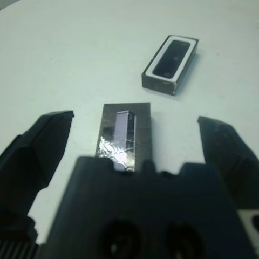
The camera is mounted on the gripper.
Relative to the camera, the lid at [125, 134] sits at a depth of 0.156 meters.
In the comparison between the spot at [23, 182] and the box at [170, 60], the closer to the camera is the spot at [23, 182].
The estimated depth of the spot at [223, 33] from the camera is 0.278 meters.
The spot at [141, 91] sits 0.222 meters from the camera.
